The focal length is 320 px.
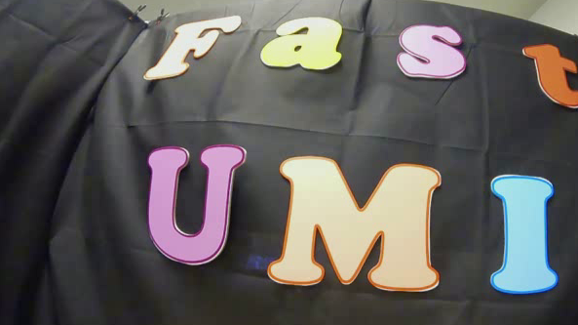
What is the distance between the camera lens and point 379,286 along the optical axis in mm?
590

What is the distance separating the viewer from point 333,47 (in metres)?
0.869

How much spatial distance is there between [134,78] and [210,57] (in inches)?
11.96

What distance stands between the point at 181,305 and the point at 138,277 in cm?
15.1

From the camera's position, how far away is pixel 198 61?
3.157ft

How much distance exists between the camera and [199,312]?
66.0 centimetres

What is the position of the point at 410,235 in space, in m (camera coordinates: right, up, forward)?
(0.260, -0.174, 0.619)

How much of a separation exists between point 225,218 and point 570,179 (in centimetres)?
86.2

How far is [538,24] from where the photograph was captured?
2.538ft

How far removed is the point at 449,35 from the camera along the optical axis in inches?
32.25

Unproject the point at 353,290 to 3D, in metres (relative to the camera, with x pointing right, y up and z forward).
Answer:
(0.130, -0.304, 0.601)

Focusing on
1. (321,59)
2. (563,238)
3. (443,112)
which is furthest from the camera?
(321,59)

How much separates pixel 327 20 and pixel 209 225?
783 mm

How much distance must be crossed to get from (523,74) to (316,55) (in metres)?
0.611

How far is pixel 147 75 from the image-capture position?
996 millimetres

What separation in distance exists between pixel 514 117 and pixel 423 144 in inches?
11.02

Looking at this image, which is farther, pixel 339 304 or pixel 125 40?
pixel 125 40

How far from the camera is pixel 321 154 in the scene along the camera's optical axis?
73.4 centimetres

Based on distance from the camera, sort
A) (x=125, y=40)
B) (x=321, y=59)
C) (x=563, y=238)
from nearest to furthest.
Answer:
(x=563, y=238)
(x=321, y=59)
(x=125, y=40)

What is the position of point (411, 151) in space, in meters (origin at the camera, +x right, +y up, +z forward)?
(0.285, 0.036, 0.700)

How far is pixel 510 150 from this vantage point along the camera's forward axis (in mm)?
638

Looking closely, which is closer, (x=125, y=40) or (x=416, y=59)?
(x=416, y=59)

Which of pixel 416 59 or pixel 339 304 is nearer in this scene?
pixel 339 304
